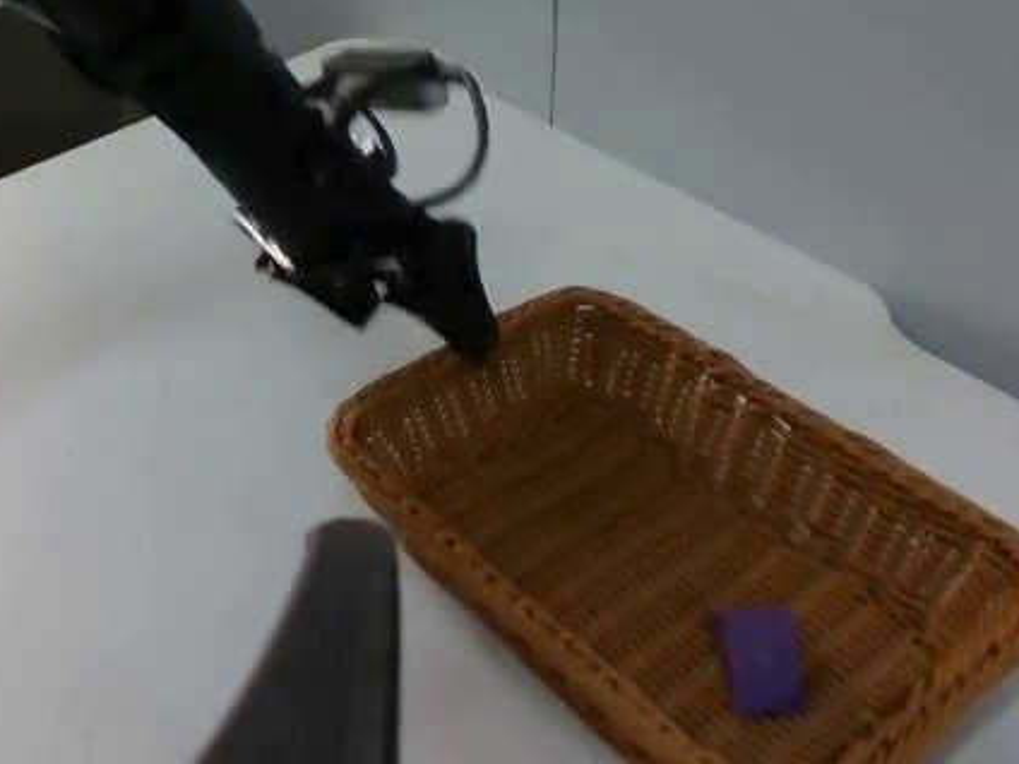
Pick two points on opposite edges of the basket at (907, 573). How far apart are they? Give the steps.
True size ≈ 29.8 cm
Edges: (386, 376), (953, 724)
Apparent size = √((953 − 386)² + (724 − 376)²) = 665 px
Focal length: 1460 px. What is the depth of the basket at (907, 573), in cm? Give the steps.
Depth = focal length × true size / apparent size = 1460 × 29.8 / 665 = 65.4 cm
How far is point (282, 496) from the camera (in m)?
0.77
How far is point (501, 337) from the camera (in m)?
0.78
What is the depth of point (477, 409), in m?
0.77
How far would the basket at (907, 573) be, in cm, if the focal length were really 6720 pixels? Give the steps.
Depth = focal length × true size / apparent size = 6720 × 29.8 / 665 = 301.1 cm
